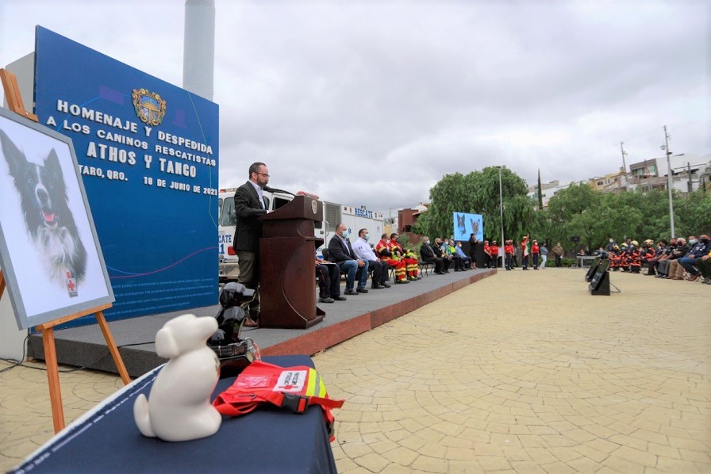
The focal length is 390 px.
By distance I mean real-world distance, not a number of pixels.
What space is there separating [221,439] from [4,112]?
209 cm

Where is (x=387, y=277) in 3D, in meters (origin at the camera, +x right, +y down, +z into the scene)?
(0.78, 0.99, 9.44)

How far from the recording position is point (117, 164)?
4.43 m

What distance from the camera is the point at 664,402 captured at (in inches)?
100

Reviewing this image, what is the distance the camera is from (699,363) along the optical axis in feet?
11.1

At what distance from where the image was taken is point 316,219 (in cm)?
416

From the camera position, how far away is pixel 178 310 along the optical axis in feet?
16.8

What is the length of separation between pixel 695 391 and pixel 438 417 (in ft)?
6.23

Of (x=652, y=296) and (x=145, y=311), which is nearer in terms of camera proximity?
(x=145, y=311)

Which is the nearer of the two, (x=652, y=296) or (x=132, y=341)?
(x=132, y=341)

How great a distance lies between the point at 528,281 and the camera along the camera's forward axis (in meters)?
13.0

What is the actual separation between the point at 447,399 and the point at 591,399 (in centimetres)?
95

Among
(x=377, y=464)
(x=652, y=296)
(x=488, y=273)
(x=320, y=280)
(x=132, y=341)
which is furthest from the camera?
(x=488, y=273)

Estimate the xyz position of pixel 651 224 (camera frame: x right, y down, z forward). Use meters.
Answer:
(26.93, -1.12, 35.31)

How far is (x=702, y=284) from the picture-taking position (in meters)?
10.8

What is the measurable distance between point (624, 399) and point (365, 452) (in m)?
1.85

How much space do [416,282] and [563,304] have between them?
12.7 ft

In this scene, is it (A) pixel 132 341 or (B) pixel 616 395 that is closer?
(B) pixel 616 395

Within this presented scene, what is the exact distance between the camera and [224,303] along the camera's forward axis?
6.23ft

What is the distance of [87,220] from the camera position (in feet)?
8.13

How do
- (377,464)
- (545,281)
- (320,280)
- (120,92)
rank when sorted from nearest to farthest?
(377,464) < (120,92) < (320,280) < (545,281)

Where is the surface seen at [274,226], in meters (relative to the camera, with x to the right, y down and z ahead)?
(-0.81, -0.11, 3.91)

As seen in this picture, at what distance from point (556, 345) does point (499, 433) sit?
2.27 meters
